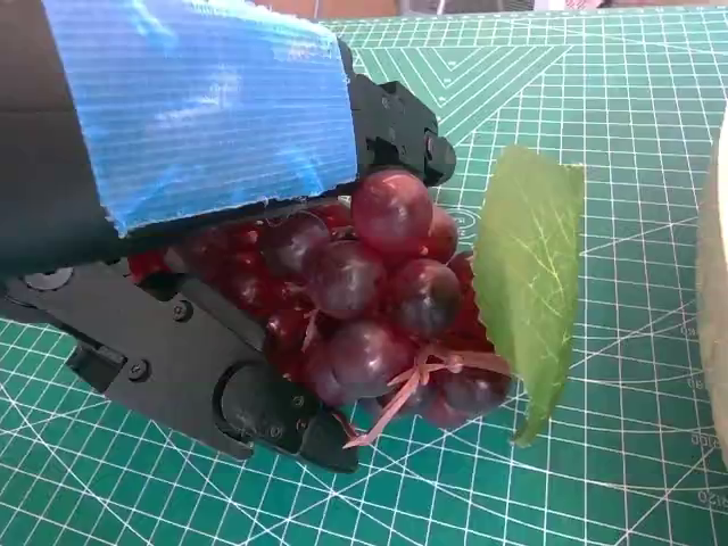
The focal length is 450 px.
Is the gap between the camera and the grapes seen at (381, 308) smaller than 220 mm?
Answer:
yes
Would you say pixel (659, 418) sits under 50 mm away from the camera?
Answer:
no
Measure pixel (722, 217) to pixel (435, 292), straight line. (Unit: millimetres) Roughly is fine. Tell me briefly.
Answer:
It's about 64 mm.
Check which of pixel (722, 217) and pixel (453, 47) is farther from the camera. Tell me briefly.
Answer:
It would be pixel (453, 47).
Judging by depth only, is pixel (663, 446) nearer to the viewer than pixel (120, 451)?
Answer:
yes
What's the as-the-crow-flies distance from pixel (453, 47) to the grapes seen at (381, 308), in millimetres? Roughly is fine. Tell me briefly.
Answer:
My estimate is 222 mm.
